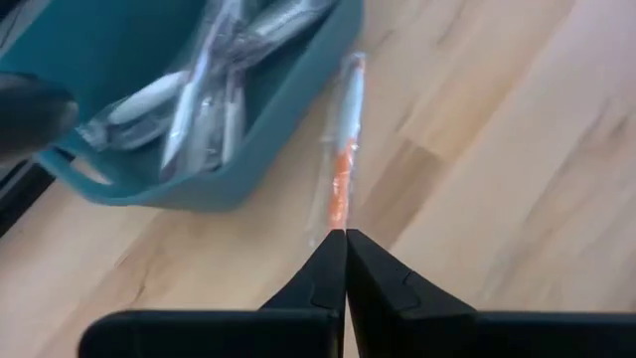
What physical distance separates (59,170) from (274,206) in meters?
0.105

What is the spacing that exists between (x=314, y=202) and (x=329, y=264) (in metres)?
0.113

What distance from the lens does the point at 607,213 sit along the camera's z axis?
15.5 cm

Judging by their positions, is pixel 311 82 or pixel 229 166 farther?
pixel 311 82

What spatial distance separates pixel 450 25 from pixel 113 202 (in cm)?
21.6

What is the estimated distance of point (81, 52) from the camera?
0.197m

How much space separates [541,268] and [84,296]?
26.5 cm

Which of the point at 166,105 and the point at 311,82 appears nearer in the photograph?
the point at 311,82

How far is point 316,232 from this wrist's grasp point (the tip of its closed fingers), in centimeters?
7.6

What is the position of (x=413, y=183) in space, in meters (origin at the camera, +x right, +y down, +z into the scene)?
(0.053, 0.001, 0.181)

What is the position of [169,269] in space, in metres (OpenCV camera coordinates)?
(-0.093, 0.054, 0.198)

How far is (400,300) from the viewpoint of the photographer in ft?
0.199

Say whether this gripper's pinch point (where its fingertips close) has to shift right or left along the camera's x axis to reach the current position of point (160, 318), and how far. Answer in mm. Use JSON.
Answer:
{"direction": "left", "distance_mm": 27}

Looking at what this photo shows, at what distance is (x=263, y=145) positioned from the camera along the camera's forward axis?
0.177m

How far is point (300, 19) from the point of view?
0.199m

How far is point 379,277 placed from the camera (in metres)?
0.071

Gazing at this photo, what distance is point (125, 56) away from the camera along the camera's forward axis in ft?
0.708

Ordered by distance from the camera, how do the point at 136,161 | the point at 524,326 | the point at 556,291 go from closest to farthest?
the point at 524,326 < the point at 556,291 < the point at 136,161

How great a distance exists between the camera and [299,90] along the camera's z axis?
18.0 cm

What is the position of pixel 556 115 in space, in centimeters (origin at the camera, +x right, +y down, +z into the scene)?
(13.0, -3.6, 17.5)

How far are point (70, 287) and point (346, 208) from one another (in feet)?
0.622

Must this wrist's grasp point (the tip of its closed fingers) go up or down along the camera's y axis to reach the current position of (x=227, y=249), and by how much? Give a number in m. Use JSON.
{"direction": "down", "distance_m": 0.021}

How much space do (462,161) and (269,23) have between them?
0.470ft

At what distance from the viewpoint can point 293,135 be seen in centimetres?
20.8

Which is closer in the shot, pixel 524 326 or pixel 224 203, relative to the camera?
pixel 524 326

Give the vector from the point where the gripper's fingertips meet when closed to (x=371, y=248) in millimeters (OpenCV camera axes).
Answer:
(4, -1, -22)

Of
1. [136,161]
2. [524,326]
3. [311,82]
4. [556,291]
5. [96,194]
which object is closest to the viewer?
[524,326]
